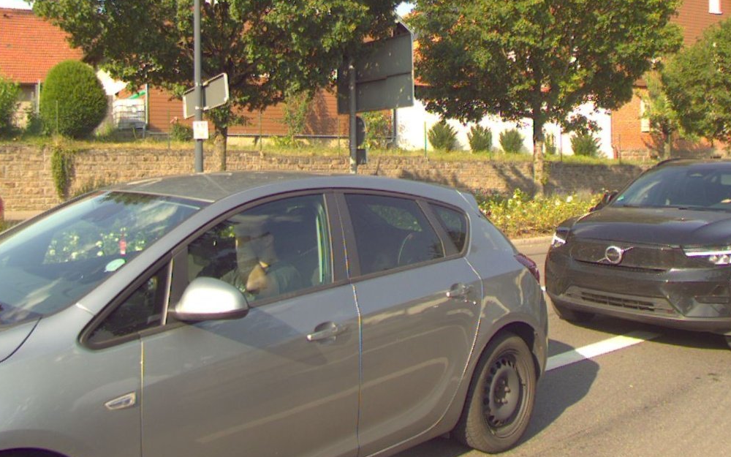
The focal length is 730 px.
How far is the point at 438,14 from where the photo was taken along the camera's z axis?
18477mm

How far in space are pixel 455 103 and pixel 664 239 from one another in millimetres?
13501

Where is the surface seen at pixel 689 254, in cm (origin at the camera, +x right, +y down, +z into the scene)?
(261, 19, 620)

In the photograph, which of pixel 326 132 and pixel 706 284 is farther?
pixel 326 132

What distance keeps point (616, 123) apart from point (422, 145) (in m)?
10.7

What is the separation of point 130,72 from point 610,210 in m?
9.29

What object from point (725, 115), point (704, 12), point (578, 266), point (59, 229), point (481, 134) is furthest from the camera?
point (704, 12)

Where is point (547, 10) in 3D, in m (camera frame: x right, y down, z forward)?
(4.14, -4.82, 16.76)

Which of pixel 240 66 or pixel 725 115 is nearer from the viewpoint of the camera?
pixel 240 66

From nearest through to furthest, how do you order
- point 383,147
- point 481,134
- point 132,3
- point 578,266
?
1. point 578,266
2. point 132,3
3. point 383,147
4. point 481,134

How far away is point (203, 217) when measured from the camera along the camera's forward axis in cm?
277

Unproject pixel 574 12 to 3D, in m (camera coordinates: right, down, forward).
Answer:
(6.13, -6.13, 21.64)

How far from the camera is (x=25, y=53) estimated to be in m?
37.2

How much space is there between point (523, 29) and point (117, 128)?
14.6 metres

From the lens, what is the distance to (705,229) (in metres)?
6.26

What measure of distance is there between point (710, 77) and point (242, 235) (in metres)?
24.9

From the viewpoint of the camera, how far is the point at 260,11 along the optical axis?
12149 mm

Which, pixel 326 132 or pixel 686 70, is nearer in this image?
pixel 686 70

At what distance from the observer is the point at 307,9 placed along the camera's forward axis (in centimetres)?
1143

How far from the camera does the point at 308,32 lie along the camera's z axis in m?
12.1

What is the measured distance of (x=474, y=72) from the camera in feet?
59.5

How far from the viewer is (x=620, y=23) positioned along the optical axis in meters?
17.2

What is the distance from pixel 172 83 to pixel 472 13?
775cm
